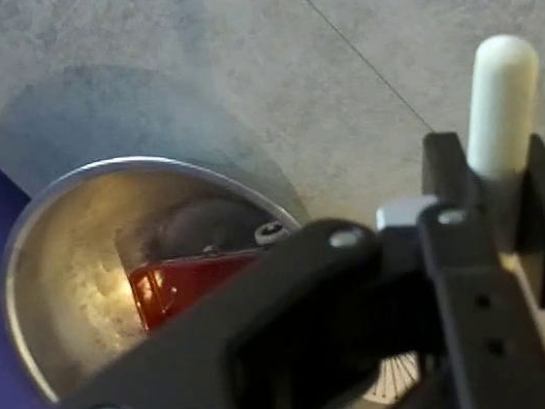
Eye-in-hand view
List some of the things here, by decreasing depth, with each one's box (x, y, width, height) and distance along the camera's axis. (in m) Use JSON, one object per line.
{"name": "metal bowl", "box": [2, 157, 297, 244], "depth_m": 0.437}
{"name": "red plastic object", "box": [128, 252, 130, 79], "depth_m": 0.423}

